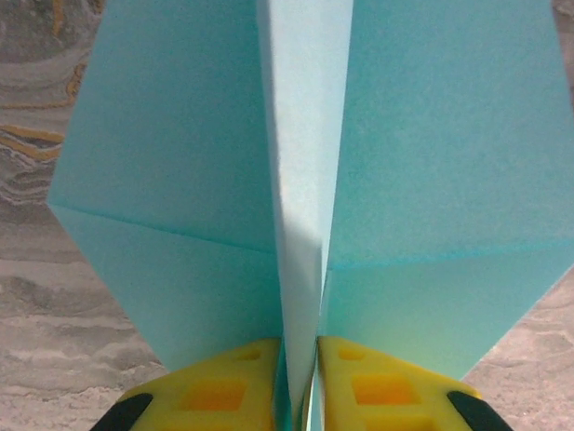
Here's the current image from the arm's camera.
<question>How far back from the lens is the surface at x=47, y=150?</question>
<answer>8.6 centimeters</answer>
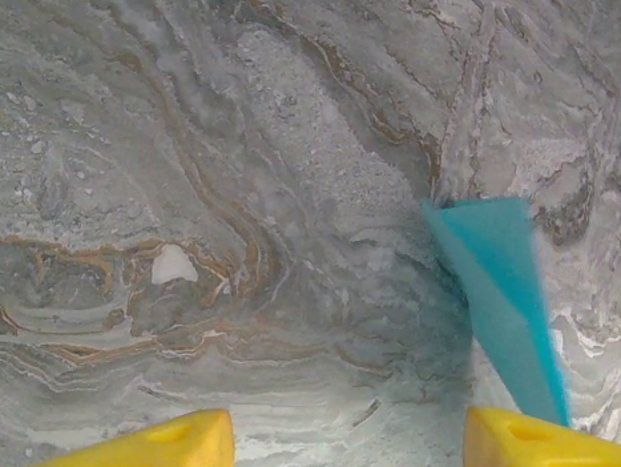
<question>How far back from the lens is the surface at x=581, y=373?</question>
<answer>48.3 centimeters</answer>
